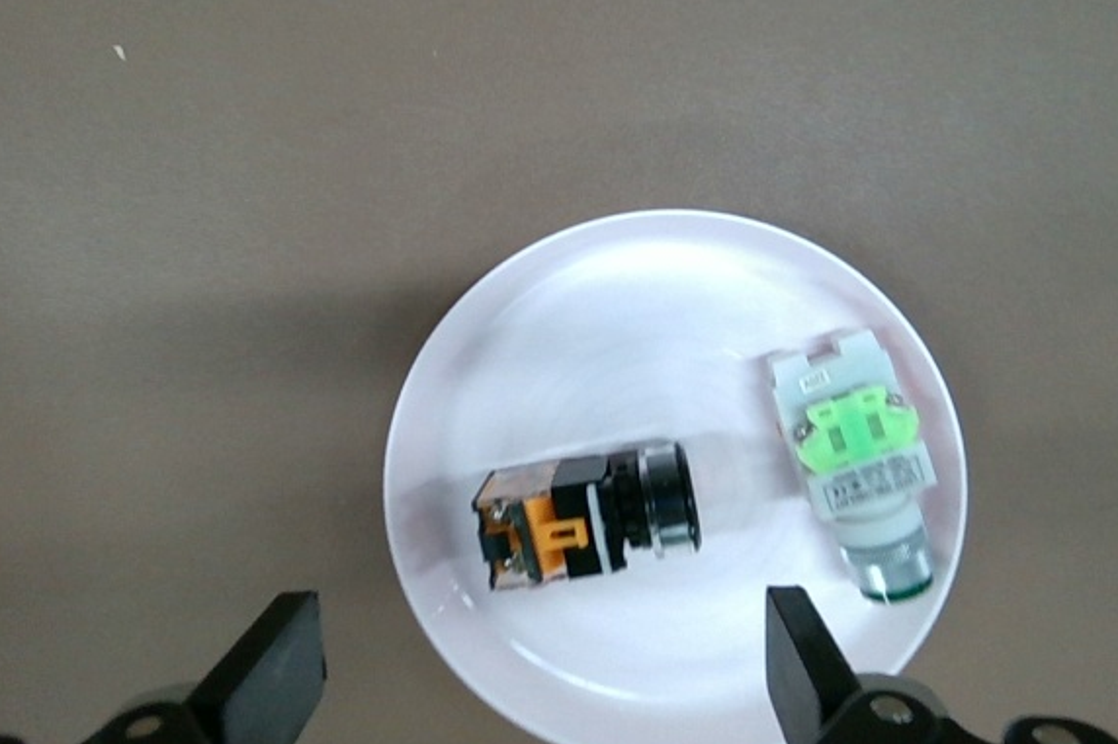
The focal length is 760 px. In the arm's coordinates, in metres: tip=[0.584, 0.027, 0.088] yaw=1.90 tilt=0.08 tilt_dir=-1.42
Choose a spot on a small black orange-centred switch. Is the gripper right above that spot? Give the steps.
Small black orange-centred switch: pixel (585, 518)
Going straight down, the gripper lands at: (569, 507)
Offset right in the image ≈ 0.004 m
Offset up in the image ≈ -0.004 m
Image right, in the arm's axes = (cos(yaw), sin(yaw)) = (cos(1.90), sin(1.90)) = (-0.323, 0.946)
Image up, in the arm's axes = (-sin(yaw), cos(yaw)) = (-0.946, -0.323)
Move = offset right × image right + offset up × image up = 0.004 × (-0.323, 0.946) + (-0.004) × (-0.946, -0.323) = (0.002, 0.005) m
Goal = tip + move = (0.584, 0.027) + (0.002, 0.005) = (0.586, 0.032) m
Length of the move = √(0.002² + 0.005²) = 0.005 m
Lined up (within 0.02 m)? 0.005 < 0.02, so yes
